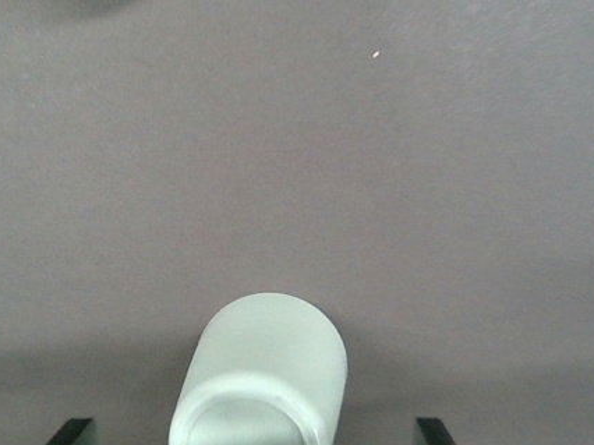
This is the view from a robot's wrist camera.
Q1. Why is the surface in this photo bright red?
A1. It isn't bright red; the surface is a dull greyish brown.

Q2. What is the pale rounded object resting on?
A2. It is resting on a plain, flat greyish-brown surface.

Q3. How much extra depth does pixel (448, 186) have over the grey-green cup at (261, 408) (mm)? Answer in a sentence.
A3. With the grey-green cup at (261, 408) set to zero depth, pixel (448, 186) sits at 79 millimeters.

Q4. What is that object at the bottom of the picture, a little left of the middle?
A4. It looks like a pale, greenish-white cup.

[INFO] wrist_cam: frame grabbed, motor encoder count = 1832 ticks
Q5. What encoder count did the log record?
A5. The log recorded an encoder count of 1832 ticks.

